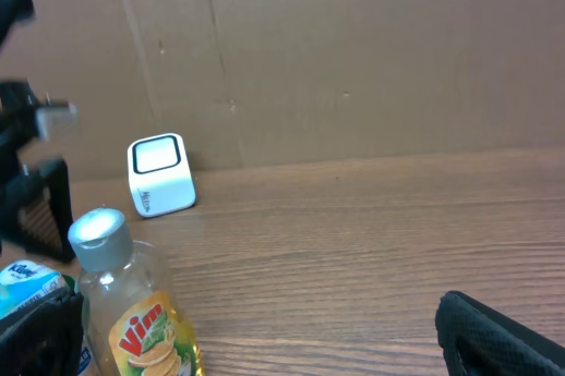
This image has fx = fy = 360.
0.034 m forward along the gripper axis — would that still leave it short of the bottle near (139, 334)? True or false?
true
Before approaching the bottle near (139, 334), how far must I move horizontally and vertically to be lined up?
left by 0.079 m and down by 0.104 m
